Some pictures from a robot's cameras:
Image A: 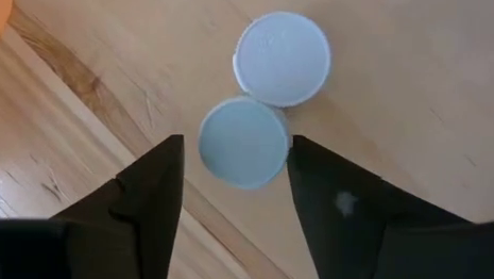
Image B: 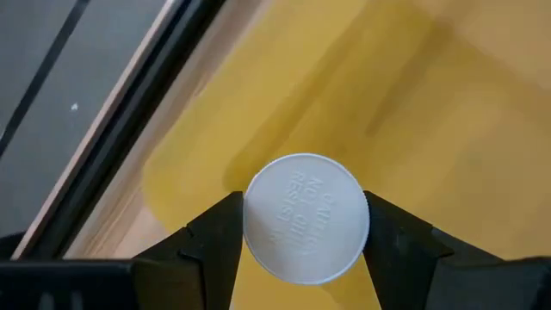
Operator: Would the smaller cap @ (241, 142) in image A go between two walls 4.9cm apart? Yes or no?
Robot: yes
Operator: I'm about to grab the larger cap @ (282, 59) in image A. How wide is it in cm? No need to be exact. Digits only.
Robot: 3
